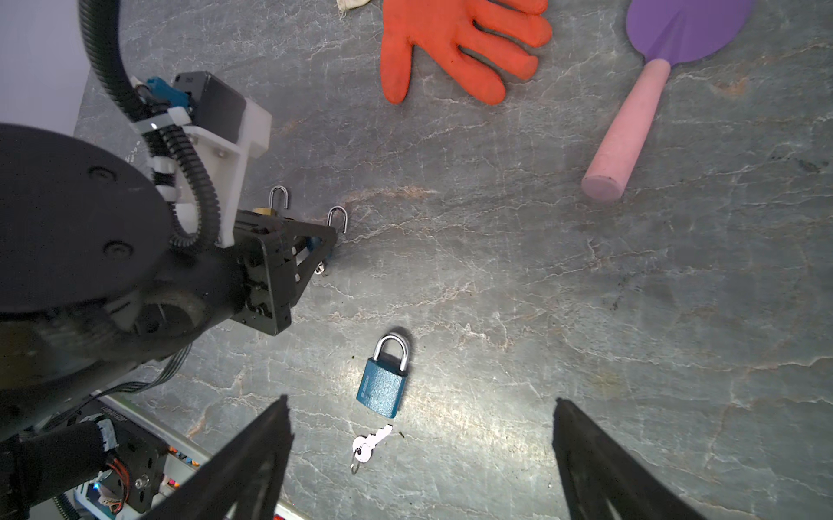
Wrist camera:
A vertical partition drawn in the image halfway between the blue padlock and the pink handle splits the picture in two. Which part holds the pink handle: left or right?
Right.

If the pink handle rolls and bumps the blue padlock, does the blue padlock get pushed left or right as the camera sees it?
Left.

